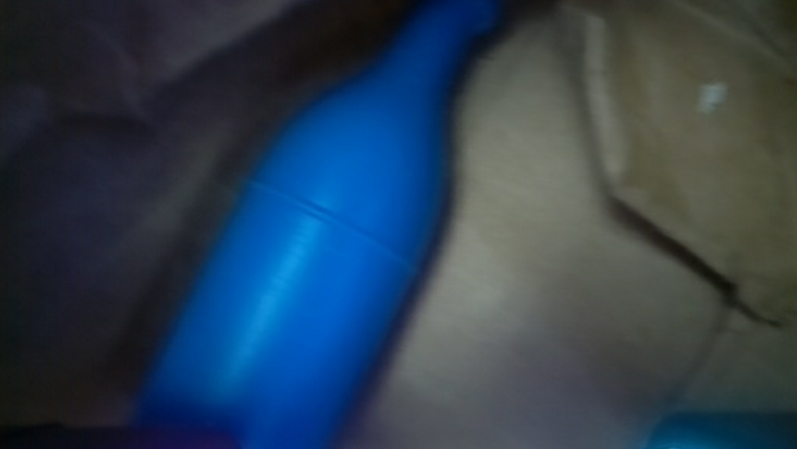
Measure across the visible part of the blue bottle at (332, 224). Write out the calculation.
Physical size ≈ 3.3 cm
Edges: (249, 180), (419, 271)
Apparent size = √((419 - 249)² + (271 - 180)²) = 193 px
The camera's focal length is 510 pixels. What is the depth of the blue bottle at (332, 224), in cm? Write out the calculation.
Depth = focal length × physical size / apparent size = 510 × 3.3 / 193 = 8.7 cm
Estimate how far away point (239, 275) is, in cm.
8.3
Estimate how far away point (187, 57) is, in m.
0.071
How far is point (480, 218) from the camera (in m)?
0.106
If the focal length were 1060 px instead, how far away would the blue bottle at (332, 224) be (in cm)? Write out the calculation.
Depth = focal length × physical size / apparent size = 1060 × 3.3 / 193 = 18.1 cm
